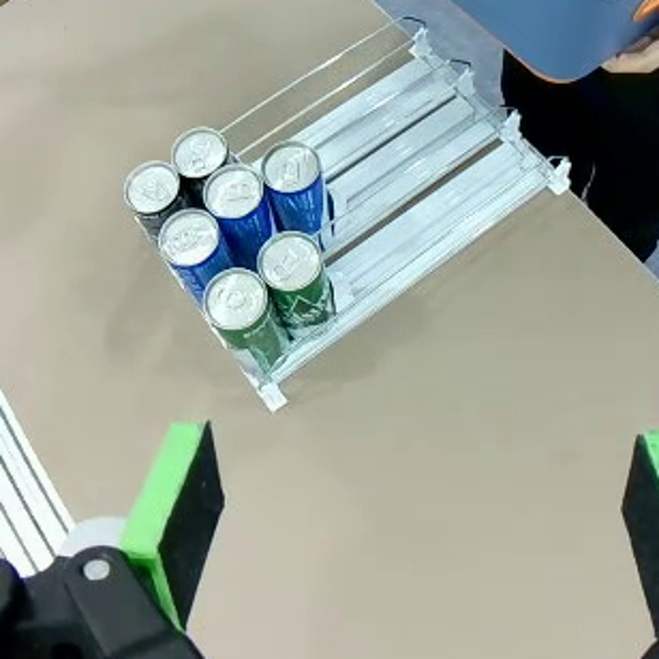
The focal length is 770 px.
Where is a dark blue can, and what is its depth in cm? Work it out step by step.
Pixel: (232, 195)
Edges: (221, 227), (266, 203)
Apparent size = √((266 − 221)² + (227 − 203)²) = 51 px
Real size ≈ 4.3 cm
Depth = focal length × real size ÷ apparent size = 770 × 4.3 ÷ 51 = 64.9 cm
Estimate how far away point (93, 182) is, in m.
0.805
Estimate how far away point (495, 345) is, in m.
0.721
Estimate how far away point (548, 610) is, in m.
0.612
